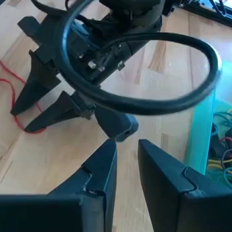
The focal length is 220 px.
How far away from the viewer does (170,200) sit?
0.070 meters

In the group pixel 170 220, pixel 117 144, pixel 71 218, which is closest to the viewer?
pixel 71 218

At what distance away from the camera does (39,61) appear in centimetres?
24.7

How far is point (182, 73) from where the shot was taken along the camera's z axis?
41.0 cm

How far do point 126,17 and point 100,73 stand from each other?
0.065 metres

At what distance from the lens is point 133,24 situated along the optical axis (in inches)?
8.54

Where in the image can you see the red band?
(34, 132)

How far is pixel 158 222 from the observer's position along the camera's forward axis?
81 millimetres

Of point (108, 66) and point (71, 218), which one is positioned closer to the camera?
point (71, 218)

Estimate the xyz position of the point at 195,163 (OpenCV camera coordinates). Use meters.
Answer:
(0.091, 0.054, 0.251)

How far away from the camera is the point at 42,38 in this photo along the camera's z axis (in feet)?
0.806

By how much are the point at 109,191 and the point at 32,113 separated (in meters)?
0.237

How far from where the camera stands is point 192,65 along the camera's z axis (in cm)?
43.6

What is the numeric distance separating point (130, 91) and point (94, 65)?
138 mm

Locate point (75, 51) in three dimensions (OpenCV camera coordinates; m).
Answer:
(-0.035, -0.056, 0.188)

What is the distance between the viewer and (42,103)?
28.9 centimetres

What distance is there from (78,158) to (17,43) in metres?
0.213

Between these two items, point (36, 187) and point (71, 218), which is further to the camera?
point (36, 187)
